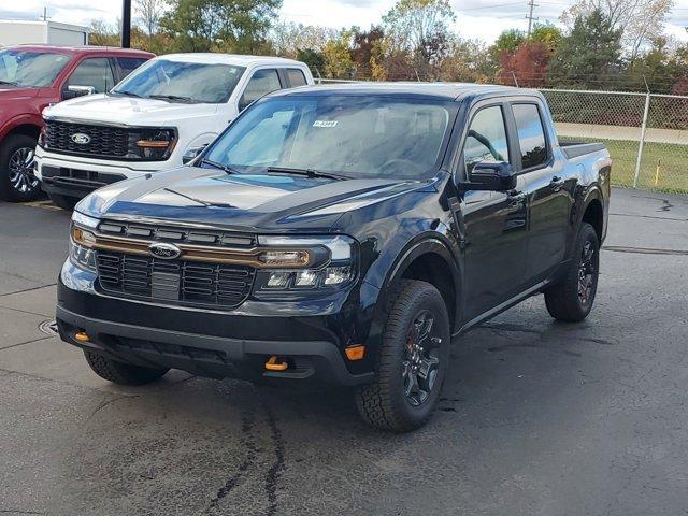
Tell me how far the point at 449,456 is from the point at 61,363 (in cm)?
269

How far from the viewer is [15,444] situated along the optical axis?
4629 millimetres

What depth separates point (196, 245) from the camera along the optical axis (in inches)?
173

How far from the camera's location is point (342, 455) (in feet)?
15.3

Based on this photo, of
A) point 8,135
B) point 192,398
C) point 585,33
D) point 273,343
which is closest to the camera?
point 273,343

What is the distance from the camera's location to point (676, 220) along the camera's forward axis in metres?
14.4

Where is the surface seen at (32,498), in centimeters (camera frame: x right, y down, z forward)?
(-136, 105, 405)

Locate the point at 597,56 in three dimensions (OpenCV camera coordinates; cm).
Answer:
(1213, -966, 4441)

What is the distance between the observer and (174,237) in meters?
4.46

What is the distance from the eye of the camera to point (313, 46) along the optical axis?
57.3m

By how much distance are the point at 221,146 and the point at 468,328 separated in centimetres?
201

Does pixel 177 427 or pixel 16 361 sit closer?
pixel 177 427

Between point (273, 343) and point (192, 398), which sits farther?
point (192, 398)

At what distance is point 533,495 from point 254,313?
154 centimetres

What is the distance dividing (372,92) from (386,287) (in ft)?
6.08

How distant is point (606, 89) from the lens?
132 feet

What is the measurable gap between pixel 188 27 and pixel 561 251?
45.0 m

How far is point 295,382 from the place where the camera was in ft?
14.6

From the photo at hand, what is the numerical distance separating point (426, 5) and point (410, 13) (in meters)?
0.98

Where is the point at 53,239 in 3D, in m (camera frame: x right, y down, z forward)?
(-3.17, -0.21, 10.10)

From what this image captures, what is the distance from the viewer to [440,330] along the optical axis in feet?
16.8

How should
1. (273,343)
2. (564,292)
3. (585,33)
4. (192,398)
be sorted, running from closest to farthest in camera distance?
(273,343), (192,398), (564,292), (585,33)

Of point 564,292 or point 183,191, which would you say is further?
point 564,292
